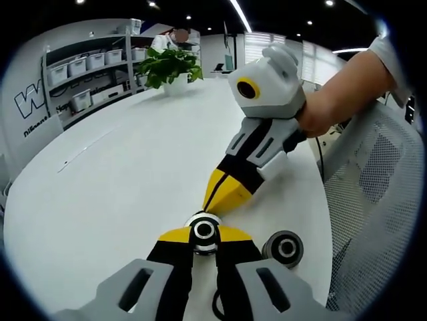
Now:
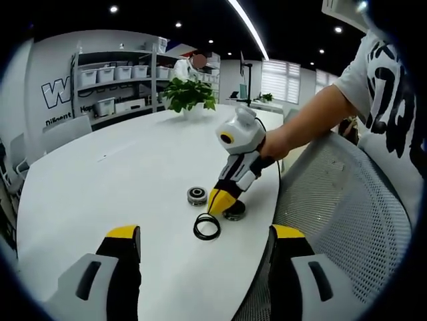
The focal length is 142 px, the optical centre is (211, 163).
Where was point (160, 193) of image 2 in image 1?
[134, 229]
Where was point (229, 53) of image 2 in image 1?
[209, 28]
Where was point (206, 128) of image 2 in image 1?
[191, 103]
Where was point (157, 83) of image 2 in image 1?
[134, 66]
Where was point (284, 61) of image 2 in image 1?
[268, 33]
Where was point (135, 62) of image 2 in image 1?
[108, 48]
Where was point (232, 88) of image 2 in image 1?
[215, 63]
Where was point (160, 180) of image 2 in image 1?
[132, 197]
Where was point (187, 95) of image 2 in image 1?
[166, 65]
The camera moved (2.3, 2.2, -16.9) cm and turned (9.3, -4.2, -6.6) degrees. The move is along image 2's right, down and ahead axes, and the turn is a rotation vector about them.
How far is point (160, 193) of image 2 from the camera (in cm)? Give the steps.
Same point in image 1: (134, 229)
Lens distortion: too large to triangulate
Depth by eye ~ 29.9 cm
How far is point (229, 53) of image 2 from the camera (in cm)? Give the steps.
Same point in image 1: (209, 28)
Lens distortion: too large to triangulate
Depth by eye ~ 430.8 cm
